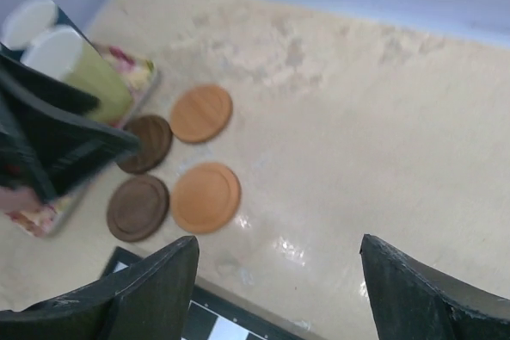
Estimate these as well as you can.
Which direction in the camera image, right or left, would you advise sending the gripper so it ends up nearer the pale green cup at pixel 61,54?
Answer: left
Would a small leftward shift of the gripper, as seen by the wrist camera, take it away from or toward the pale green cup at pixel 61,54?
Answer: toward
